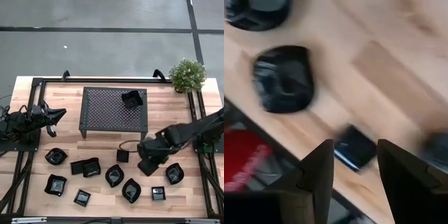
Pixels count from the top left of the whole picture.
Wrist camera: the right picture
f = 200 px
The small square plate at x=354, y=147 is located 176 mm from the end effector's fingertips.
